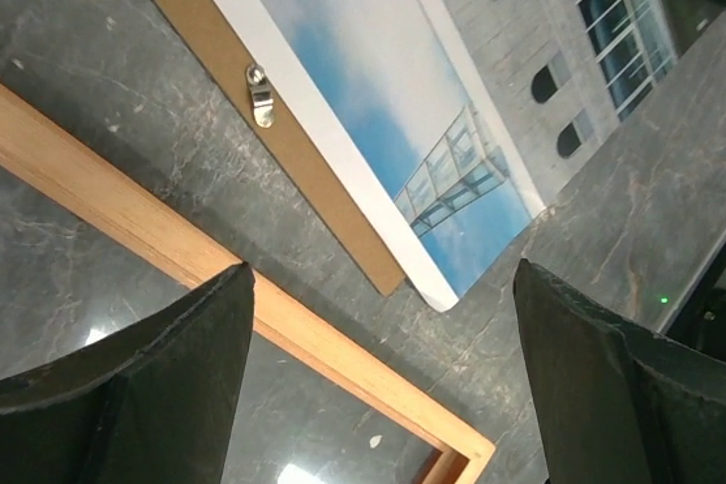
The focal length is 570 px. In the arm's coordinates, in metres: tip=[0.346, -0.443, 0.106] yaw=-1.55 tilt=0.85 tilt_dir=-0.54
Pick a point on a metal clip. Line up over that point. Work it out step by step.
Metal clip: at (254, 73)
Where the gripper would land: (265, 214)
Gap right in the picture ~ -0.004 m
Gap up in the picture ~ 0.055 m
Picture right, in the arm's axes = (cos(yaw), sin(yaw)) = (cos(-1.55), sin(-1.55)) = (0.021, -1.000)
Picture up, in the arm's axes = (-sin(yaw), cos(yaw)) = (1.000, 0.021)
Move = gap right * picture right + gap up * picture up = -0.004 * (0.021, -1.000) + 0.055 * (1.000, 0.021) = (0.055, 0.005) m
Goal = tip + move = (0.346, -0.443) + (0.055, 0.005) = (0.401, -0.438) m
Length of the move = sqrt(0.055**2 + 0.005**2) = 0.055 m
Lined up before moving (within 0.02 m)? 0.055 >= 0.02, so no
